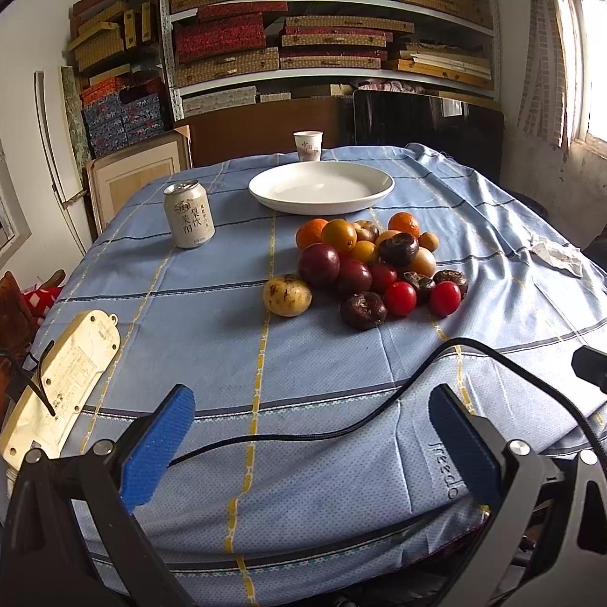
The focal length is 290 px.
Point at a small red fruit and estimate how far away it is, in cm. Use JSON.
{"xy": [399, 298], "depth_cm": 25.2}
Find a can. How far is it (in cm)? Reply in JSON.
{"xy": [187, 203], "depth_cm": 34.3}
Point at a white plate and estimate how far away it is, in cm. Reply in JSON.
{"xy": [300, 188], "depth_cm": 52.2}
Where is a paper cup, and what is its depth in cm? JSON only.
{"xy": [308, 142], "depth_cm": 61.6}
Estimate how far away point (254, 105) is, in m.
1.177
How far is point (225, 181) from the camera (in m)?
0.613
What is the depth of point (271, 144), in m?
1.309
